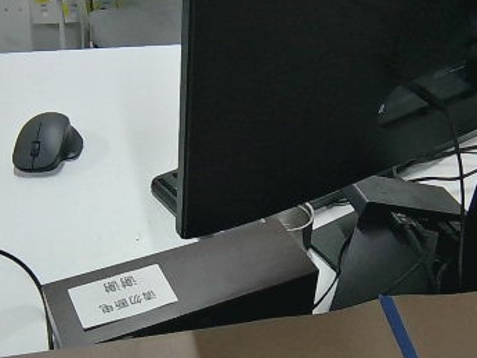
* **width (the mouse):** 3.2 in
